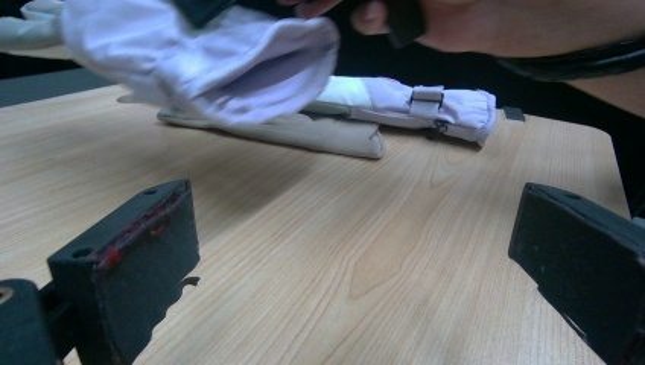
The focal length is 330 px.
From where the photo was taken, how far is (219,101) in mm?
166

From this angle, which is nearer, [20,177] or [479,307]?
[479,307]

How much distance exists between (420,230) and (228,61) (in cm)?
15.1

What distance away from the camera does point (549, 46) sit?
17.5 centimetres

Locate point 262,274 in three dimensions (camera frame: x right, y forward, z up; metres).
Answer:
(-0.032, 0.176, -0.049)

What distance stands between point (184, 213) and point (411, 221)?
16.6cm

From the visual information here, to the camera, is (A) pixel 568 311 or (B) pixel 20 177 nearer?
(A) pixel 568 311

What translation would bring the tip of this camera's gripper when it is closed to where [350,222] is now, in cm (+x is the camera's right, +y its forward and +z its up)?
(0.9, 10.4, -1.9)

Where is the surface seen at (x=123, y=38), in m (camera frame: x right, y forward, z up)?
(-0.113, 0.187, 0.082)

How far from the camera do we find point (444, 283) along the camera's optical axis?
0.174 metres

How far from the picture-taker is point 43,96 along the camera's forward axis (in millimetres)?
1341

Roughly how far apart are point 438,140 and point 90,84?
1684 millimetres

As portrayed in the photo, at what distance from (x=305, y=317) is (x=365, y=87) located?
0.833ft

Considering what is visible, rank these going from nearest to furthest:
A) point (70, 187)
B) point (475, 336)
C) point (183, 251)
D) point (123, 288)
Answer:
1. point (123, 288)
2. point (183, 251)
3. point (475, 336)
4. point (70, 187)

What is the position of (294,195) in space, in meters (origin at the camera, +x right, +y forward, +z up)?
(-0.021, 0.244, -0.009)

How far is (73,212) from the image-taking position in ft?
0.714

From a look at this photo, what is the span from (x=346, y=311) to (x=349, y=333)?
0.48 inches

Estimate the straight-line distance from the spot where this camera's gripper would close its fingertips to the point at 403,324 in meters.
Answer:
0.075

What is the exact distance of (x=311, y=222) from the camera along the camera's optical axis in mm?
216

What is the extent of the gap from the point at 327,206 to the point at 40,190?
21.0 cm

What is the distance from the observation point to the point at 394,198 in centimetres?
24.3

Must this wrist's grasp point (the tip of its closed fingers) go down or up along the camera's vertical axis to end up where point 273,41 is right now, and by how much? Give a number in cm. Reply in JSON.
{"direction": "up", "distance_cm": 8.0}

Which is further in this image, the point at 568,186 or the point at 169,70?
the point at 568,186

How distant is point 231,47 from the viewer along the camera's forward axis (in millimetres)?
174

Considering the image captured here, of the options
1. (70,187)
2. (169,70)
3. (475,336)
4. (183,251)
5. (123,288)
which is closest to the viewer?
(123,288)

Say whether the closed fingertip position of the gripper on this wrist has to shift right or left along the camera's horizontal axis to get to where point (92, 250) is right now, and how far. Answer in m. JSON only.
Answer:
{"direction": "left", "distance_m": 0.051}

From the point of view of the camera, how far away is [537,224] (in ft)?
0.269
